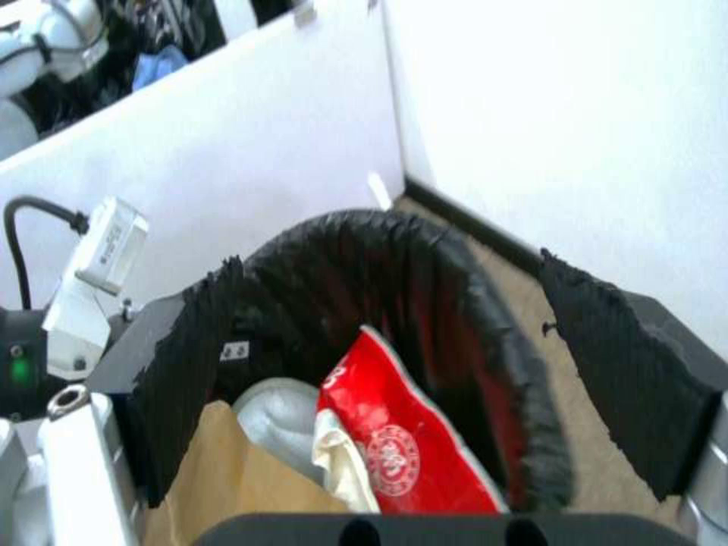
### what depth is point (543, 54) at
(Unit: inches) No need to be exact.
22 in.

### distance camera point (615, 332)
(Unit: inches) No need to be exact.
4 in.

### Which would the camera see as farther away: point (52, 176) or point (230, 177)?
Point (230, 177).

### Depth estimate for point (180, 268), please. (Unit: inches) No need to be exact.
28 in.

